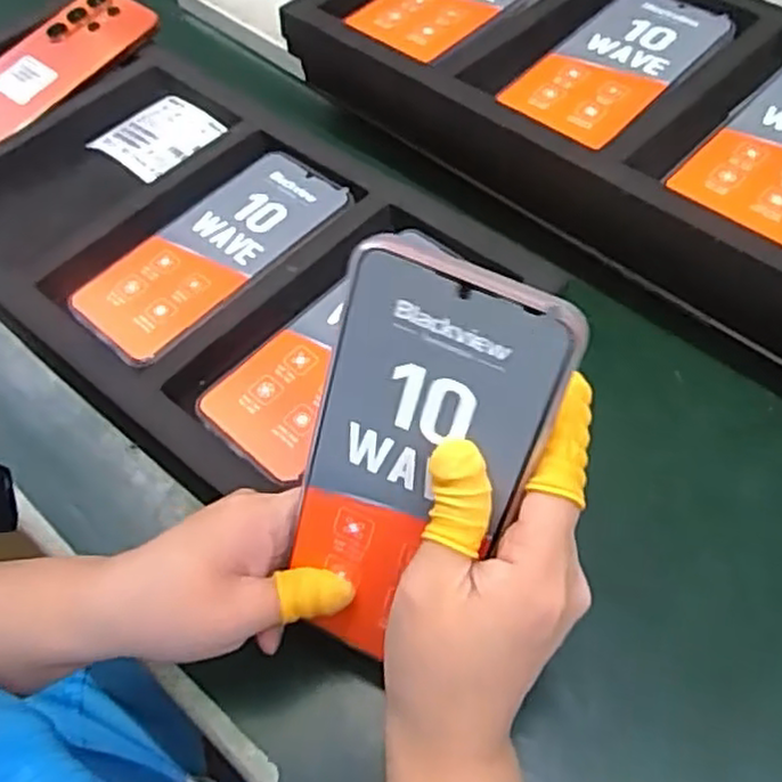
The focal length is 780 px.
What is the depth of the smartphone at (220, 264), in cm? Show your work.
Edge pixels: (98, 337), (309, 167)
Physical size across the view ≈ 16.5 cm
Size in pixels = √((309 − 98)² + (337 − 167)²) = 271 px
Depth = focal length × physical size / size in pixels = 780 × 16.5 / 271 = 47.5 cm
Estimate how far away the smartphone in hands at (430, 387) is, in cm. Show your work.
Edge pixels: (487, 268), (339, 639)
Physical size across the view ≈ 14.5 cm
Size in pixels = √((487 − 339)² + (639 − 268)²) = 399 px
Depth = focal length × physical size / size in pixels = 780 × 14.5 / 399 = 28.3 cm
